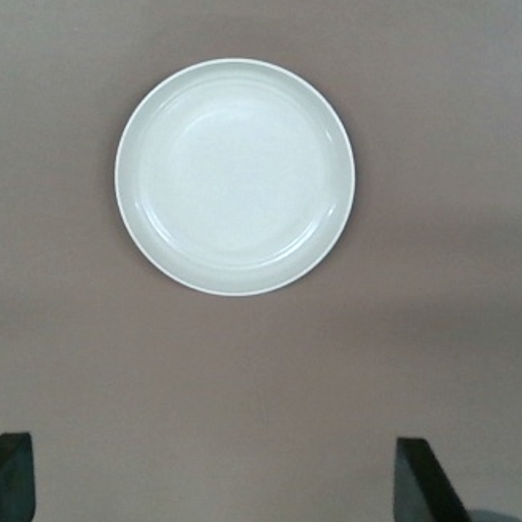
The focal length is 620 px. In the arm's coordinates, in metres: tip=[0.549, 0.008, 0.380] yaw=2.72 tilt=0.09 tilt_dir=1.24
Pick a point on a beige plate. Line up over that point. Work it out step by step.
Beige plate: pixel (233, 177)
Where the gripper would land: (239, 206)
Offset right in the picture ≈ -0.005 m
Offset up in the picture ≈ 0.026 m
Picture right, in the arm's axes = (cos(yaw), sin(yaw)) = (cos(2.72), sin(2.72)) = (-0.912, 0.409)
Picture up, in the arm's axes = (-sin(yaw), cos(yaw)) = (-0.409, -0.912)
Move = offset right · picture right + offset up · picture up = -0.005 · (-0.912, 0.409) + 0.026 · (-0.409, -0.912) = (-0.006, -0.026) m
Goal = tip + move = (0.549, 0.008) + (-0.006, -0.026) = (0.543, -0.018) m
Length of the move = √((-0.006)² + (-0.026)²) = 0.027 m
Lined up before the move (within 0.02 m)? 0.027 ≥ 0.02, so no
